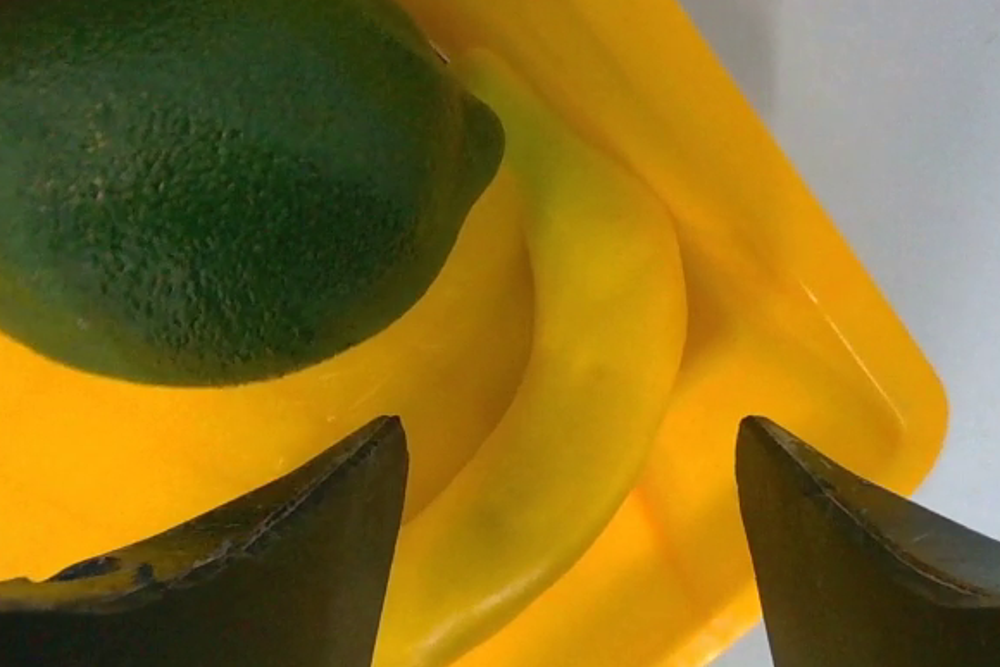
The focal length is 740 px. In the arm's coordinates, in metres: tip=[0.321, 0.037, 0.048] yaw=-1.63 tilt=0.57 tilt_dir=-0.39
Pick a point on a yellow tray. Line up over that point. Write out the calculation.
Yellow tray: at (16, 462)
Spot straight below the gripper: (570, 429)
Gap right in the picture ≈ -0.117 m
Gap up in the picture ≈ -0.012 m
Picture right, in the arm's axes = (cos(yaw), sin(yaw)) = (cos(-1.63), sin(-1.63)) = (-0.059, -0.998)
Picture up, in the arm's axes = (-sin(yaw), cos(yaw)) = (0.998, -0.059)
Move = gap right · picture right + gap up · picture up = -0.117 · (-0.059, -0.998) + (-0.012) · (0.998, -0.059) = (-0.005, 0.117) m
New position = tip + move = (0.321, 0.037) + (-0.005, 0.117) = (0.316, 0.154) m
Distance to move = √((-0.005)² + 0.117²) = 0.117 m
Already lined up (within 0.02 m)? 0.117 ≥ 0.02, so no
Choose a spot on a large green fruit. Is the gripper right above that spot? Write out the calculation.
Large green fruit: at (193, 145)
Spot straight below the gripper: (570, 429)
Gap right in the picture ≈ -0.055 m
Gap up in the picture ≈ 0.059 m
Picture right, in the arm's axes = (cos(yaw), sin(yaw)) = (cos(-1.63), sin(-1.63)) = (-0.059, -0.998)
Picture up, in the arm's axes = (-sin(yaw), cos(yaw)) = (0.998, -0.059)
Move = gap right · picture right + gap up · picture up = -0.055 · (-0.059, -0.998) + 0.059 · (0.998, -0.059) = (0.062, 0.051) m
New position = tip + move = (0.321, 0.037) + (0.062, 0.051) = (0.383, 0.088) m
Distance to move = √(0.062² + 0.051²) = 0.080 m
Lined up (within 0.02 m)? 0.080 ≥ 0.02, so no
